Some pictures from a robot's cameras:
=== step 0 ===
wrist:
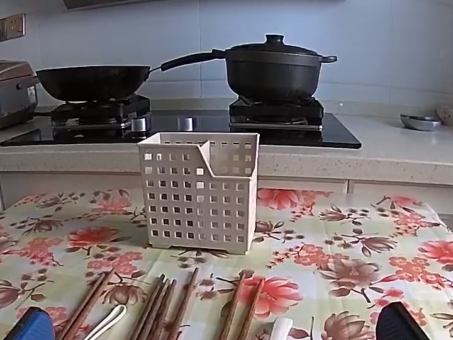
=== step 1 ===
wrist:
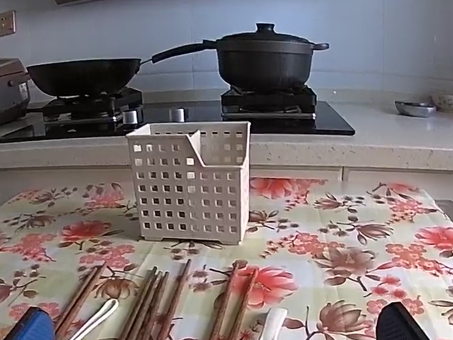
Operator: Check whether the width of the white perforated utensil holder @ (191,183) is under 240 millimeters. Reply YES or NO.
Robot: YES
